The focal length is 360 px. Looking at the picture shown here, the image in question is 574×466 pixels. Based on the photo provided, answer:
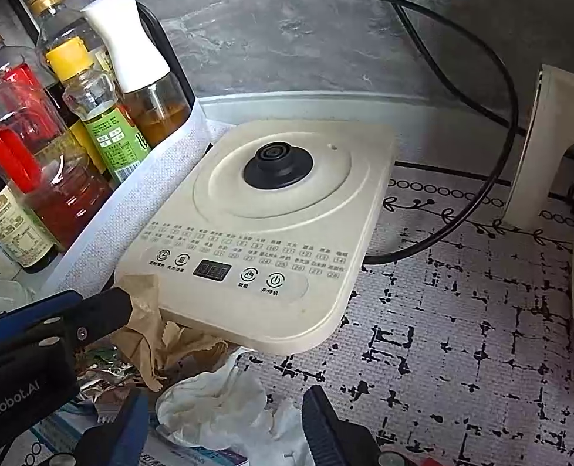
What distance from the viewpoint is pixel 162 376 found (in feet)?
0.552

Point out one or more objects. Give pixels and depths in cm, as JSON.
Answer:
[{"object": "white tissue", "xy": [259, 462], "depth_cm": 15.2}]

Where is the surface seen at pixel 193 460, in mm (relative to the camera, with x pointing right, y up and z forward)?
(-38, -98, 130)

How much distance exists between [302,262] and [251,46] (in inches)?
8.96

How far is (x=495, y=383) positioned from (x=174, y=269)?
0.214 meters

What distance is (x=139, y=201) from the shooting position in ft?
1.052

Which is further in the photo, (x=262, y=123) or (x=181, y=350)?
(x=262, y=123)

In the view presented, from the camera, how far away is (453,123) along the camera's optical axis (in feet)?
0.911

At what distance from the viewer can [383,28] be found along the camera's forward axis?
0.258m

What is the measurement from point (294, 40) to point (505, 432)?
1.085 feet

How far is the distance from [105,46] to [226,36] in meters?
0.114

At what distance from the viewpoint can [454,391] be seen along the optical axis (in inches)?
6.57

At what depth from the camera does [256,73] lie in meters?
0.339

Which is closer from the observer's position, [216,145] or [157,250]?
[157,250]

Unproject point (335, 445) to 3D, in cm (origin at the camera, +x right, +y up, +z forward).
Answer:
(1.4, -5.1, 7.7)

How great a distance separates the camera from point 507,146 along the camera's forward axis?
0.191 meters

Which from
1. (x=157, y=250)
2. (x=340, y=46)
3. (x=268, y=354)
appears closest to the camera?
(x=268, y=354)

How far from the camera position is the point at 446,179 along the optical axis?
28.7cm
